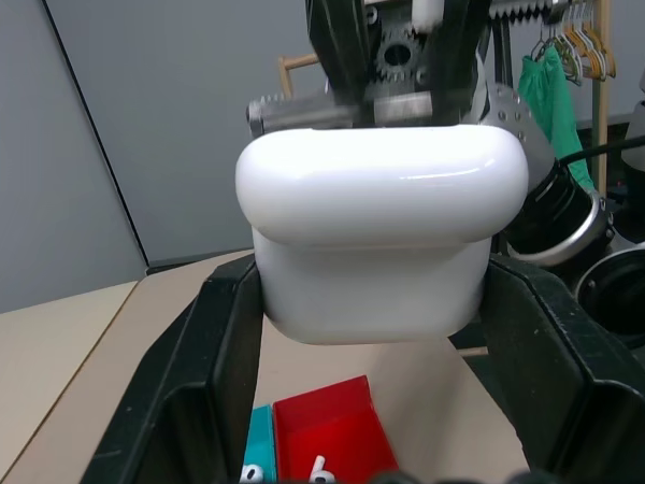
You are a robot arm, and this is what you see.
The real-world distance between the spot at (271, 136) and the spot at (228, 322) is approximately 3 cm.
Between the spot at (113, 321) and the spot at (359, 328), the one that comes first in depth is the spot at (359, 328).
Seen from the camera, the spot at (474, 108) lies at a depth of 21 cm.
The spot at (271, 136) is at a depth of 8 cm.
